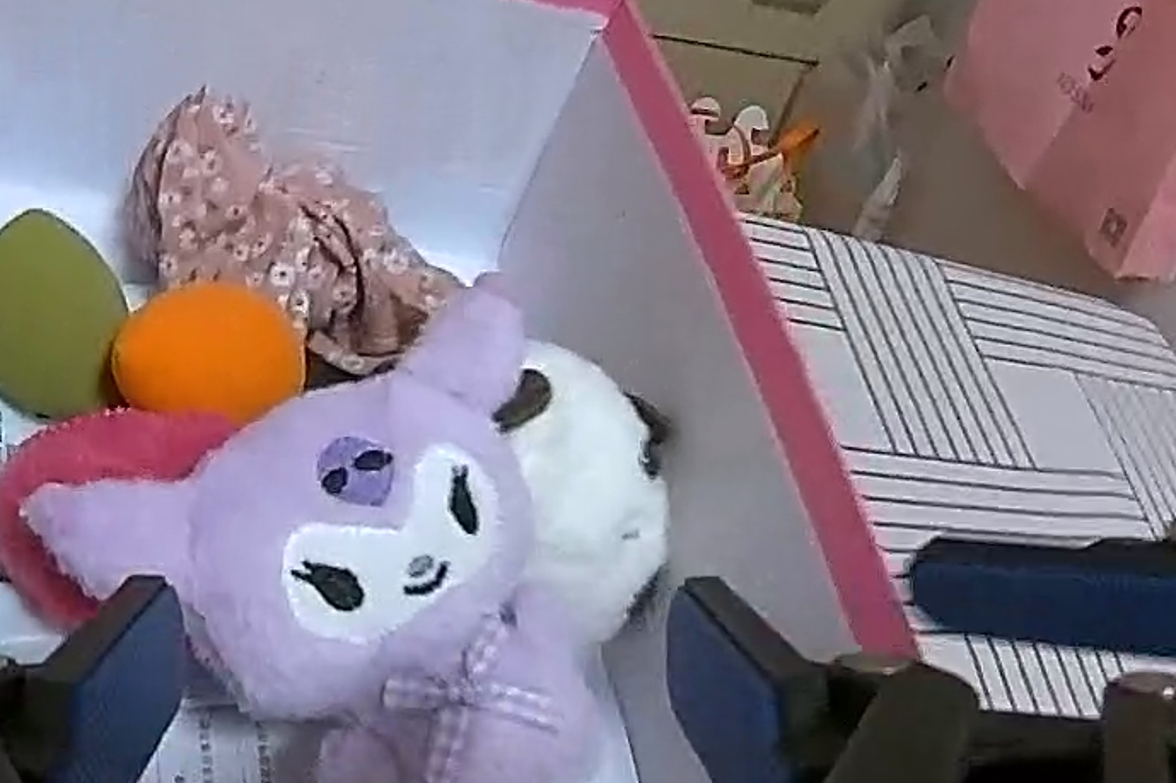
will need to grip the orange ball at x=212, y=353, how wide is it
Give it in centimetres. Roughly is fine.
4 cm.

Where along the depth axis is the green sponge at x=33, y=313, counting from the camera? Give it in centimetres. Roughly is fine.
28 cm.

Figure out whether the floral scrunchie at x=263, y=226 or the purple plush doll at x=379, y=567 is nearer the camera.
The purple plush doll.

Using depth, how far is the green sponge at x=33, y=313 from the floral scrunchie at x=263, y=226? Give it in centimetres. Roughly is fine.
6 cm.

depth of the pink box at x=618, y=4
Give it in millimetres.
346 mm.

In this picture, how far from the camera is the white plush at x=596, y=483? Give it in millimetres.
271 mm.

